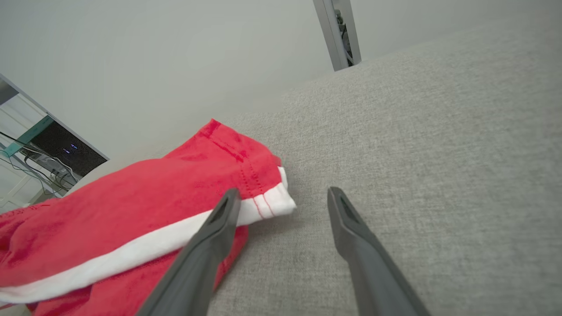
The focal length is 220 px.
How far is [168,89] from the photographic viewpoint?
0.63 meters

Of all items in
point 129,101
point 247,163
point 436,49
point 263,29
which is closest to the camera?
point 247,163

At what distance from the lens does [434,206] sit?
101 millimetres

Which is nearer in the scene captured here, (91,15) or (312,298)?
(312,298)

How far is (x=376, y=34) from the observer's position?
46.2 cm

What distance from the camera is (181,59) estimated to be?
560 millimetres

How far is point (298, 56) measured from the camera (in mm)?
514

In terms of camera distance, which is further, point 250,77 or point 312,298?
point 250,77

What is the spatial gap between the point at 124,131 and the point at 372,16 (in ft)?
2.76

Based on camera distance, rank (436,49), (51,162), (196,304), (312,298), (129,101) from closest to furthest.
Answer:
1. (196,304)
2. (312,298)
3. (436,49)
4. (129,101)
5. (51,162)

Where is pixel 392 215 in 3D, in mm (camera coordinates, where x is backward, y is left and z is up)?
(-106, -55, -20)

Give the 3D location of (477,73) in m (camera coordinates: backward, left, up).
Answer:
(-0.147, -0.139, 0.072)

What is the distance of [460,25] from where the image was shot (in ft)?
1.35

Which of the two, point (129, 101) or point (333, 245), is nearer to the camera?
point (333, 245)

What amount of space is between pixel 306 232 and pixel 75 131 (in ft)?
3.51

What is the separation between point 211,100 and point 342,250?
638 mm

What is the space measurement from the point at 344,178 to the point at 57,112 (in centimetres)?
105.7

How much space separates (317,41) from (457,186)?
1.623 ft

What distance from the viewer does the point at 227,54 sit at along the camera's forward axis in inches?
21.07

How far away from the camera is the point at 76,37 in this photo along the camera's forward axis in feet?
1.79

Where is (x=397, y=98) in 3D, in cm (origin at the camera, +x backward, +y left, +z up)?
(-16.8, -9.1, 6.0)

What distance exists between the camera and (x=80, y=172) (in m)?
1.23

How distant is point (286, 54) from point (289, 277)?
529 mm
